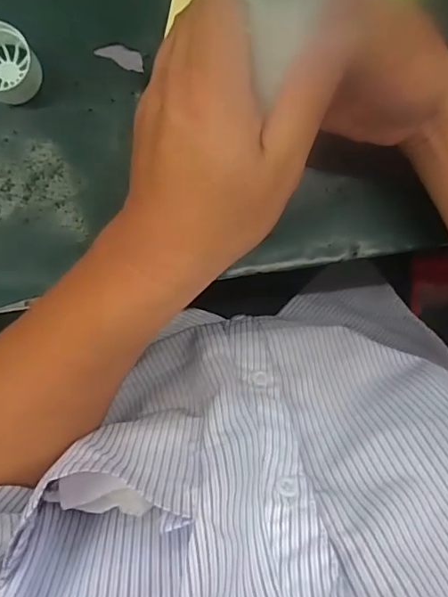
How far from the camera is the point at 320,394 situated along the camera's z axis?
0.32 meters

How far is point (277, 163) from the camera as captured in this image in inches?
8.05

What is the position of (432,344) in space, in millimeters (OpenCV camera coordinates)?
(233, 51, 552)

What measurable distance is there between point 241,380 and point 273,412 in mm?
35

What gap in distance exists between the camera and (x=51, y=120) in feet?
1.08

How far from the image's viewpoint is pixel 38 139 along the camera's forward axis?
0.33 meters

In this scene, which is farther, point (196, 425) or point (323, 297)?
point (323, 297)

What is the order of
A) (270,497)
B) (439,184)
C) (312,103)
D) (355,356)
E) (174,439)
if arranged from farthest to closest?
(355,356) → (439,184) → (174,439) → (270,497) → (312,103)

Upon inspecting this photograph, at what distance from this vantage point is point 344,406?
31.4 centimetres

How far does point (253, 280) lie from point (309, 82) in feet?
0.97

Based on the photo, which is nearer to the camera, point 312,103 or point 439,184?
point 312,103

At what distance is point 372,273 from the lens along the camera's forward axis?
53.9 cm

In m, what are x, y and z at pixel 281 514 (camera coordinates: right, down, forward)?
(0.028, 0.103, 0.243)

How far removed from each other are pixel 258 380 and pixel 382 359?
0.317 ft

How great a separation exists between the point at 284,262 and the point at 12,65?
8.72 inches

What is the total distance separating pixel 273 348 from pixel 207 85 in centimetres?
21.1

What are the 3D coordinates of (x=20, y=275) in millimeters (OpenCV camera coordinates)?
(-137, -15, 340)

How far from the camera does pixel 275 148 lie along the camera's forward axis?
203 millimetres

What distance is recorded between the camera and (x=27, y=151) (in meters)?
0.33

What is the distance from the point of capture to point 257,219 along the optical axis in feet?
0.71

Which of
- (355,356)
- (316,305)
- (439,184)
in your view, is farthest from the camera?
(316,305)

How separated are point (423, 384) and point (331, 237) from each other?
0.12 meters

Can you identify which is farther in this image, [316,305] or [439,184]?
[316,305]
